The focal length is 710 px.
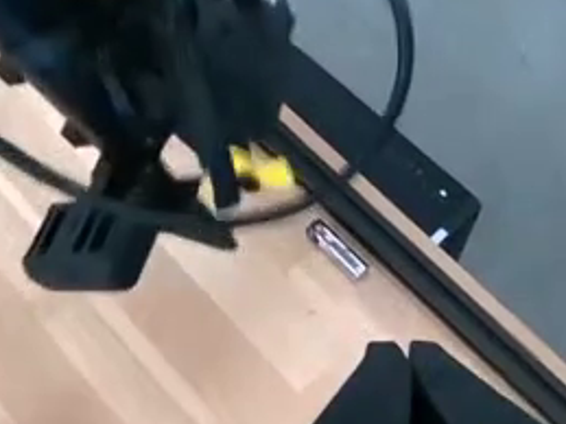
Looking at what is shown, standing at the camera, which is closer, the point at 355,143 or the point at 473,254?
the point at 355,143

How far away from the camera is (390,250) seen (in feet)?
1.547

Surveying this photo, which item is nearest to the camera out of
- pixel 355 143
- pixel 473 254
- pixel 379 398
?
pixel 379 398

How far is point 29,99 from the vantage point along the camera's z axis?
55.2 cm

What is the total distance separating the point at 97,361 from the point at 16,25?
257 mm

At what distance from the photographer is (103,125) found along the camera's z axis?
30.8 cm

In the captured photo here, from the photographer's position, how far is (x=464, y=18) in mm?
1638

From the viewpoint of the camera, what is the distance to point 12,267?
49.5 cm

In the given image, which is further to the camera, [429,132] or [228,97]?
[429,132]

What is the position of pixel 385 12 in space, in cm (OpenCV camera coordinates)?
(24.0, -46.0, 165.8)

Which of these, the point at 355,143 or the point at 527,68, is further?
the point at 527,68

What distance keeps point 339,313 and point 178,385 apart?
114 mm

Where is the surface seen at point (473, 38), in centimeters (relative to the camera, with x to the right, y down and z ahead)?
(43.5, -39.4, 161.3)

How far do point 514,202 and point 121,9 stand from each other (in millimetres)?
1276

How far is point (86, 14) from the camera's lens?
27.7cm

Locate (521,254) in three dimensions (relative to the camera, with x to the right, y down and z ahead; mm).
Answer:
(479, 85, 1390)

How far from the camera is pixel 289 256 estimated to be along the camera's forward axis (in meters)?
0.487

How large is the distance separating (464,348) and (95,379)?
0.240 meters

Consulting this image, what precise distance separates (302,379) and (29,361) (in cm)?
17.8

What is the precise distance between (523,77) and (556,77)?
73mm

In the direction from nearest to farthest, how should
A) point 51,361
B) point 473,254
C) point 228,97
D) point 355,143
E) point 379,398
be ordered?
point 379,398 < point 228,97 < point 51,361 < point 355,143 < point 473,254

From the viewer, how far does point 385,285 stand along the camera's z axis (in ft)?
1.553

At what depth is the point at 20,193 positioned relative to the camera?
1.704 feet
